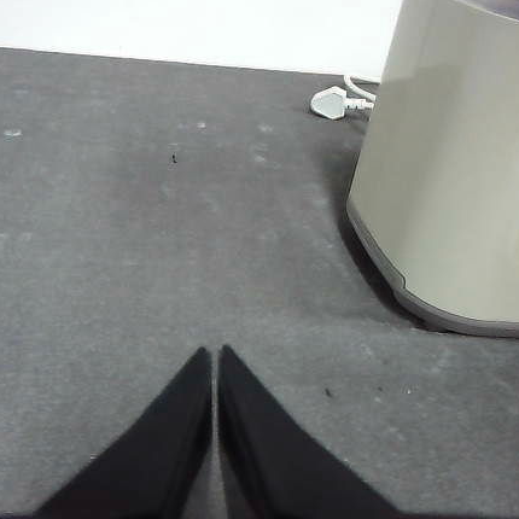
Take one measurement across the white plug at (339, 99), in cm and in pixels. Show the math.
Actual span ≈ 3.3 cm
Edge pixels: (335, 86), (344, 114)
Span in pixels = sqrt((344 - 335)^2 + (114 - 86)^2) = 29 px
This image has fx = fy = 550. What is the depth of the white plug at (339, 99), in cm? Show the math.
Depth = focal length * actual span / span in pixels = 550 * 3.3 / 29 = 62.6 cm
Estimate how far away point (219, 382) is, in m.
0.276
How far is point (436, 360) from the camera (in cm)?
30.4
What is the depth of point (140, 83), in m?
0.635
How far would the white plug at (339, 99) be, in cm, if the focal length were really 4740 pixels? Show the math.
Depth = focal length * actual span / span in pixels = 4740 * 3.3 / 29 = 539.4 cm
